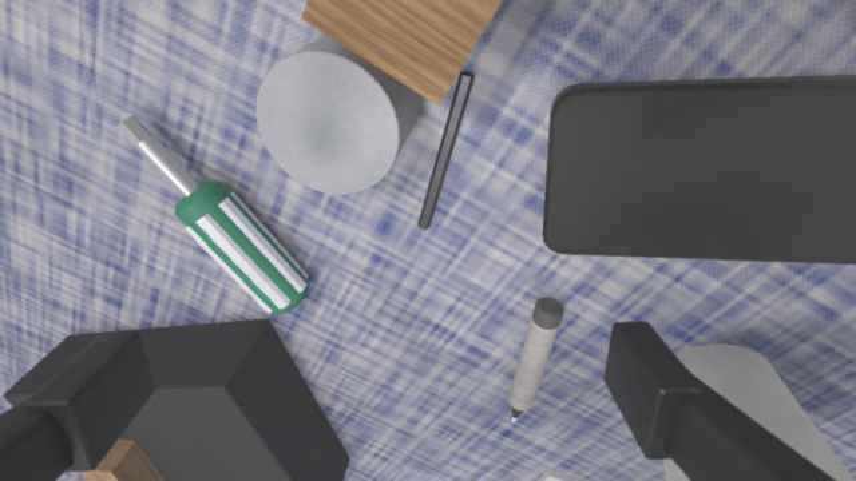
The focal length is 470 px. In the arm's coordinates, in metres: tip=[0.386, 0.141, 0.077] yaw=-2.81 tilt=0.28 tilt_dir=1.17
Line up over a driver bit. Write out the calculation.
Driver bit: at (446, 147)
Where the gripper would land: (447, 152)
Offset right in the image: about 0.000 m
Offset up in the image: about 0.002 m
Image right, in the arm's axes = (cos(yaw), sin(yaw)) = (cos(-2.81), sin(-2.81)) = (-0.946, -0.326)
Image up, in the arm's axes = (-sin(yaw), cos(yaw)) = (0.326, -0.946)
Move = offset right * image right + offset up * image up = 0.000 * (-0.946, -0.326) + 0.002 * (0.326, -0.946) = (0.001, -0.002) m
Target = tip + move = (0.386, 0.141) + (0.001, -0.002) = (0.387, 0.139) m
Length of the move = sqrt(0.001^2 + (-0.002)^2) = 0.002 m
Already lined up (within 0.02 m)? 0.002 < 0.02, so yes
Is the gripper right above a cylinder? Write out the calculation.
Cylinder: at (335, 118)
Where the gripper would land: (447, 152)
Offset right in the image: about -0.032 m
Offset up in the image: about 0.024 m
Image right, in the arm's axes = (cos(yaw), sin(yaw)) = (cos(-2.81), sin(-2.81)) = (-0.946, -0.326)
Image up, in the arm's axes = (-sin(yaw), cos(yaw)) = (0.326, -0.946)
Move = offset right * image right + offset up * image up = -0.032 * (-0.946, -0.326) + 0.024 * (0.326, -0.946) = (0.038, -0.012) m
Target = tip + move = (0.386, 0.141) + (0.038, -0.012) = (0.424, 0.129) m
Length of the move = sqrt(0.038^2 + (-0.012)^2) = 0.040 m
Lined up (within 0.02 m)? 0.040 >= 0.02, so no
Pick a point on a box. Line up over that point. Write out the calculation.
Box: at (218, 405)
Where the gripper would land: (447, 152)
Offset right in the image: about -0.107 m
Offset up in the image: about -0.122 m
Image right, in the arm's axes = (cos(yaw), sin(yaw)) = (cos(-2.81), sin(-2.81)) = (-0.946, -0.326)
Image up, in the arm's axes = (-sin(yaw), cos(yaw)) = (0.326, -0.946)
Move = offset right * image right + offset up * image up = -0.107 * (-0.946, -0.326) + (-0.122) * (0.326, -0.946) = (0.061, 0.150) m
Target = tip + move = (0.386, 0.141) + (0.061, 0.150) = (0.447, 0.291) m
Length of the move = sqrt(0.061^2 + 0.150^2) = 0.162 m
Already lined up (within 0.02 m)? 0.162 >= 0.02, so no
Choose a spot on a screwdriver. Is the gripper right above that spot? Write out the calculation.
Screwdriver: at (226, 229)
Where the gripper would land: (447, 152)
Offset right in the image: about -0.093 m
Offset up in the image: about -0.035 m
Image right, in the arm's axes = (cos(yaw), sin(yaw)) = (cos(-2.81), sin(-2.81)) = (-0.946, -0.326)
Image up, in the arm's axes = (-sin(yaw), cos(yaw)) = (0.326, -0.946)
Move = offset right * image right + offset up * image up = -0.093 * (-0.946, -0.326) + (-0.035) * (0.326, -0.946) = (0.077, 0.063) m
Target = tip + move = (0.386, 0.141) + (0.077, 0.063) = (0.463, 0.204) m
Length of the move = sqrt(0.077^2 + 0.063^2) = 0.099 m
Lined up (within 0.02 m)? 0.099 >= 0.02, so no
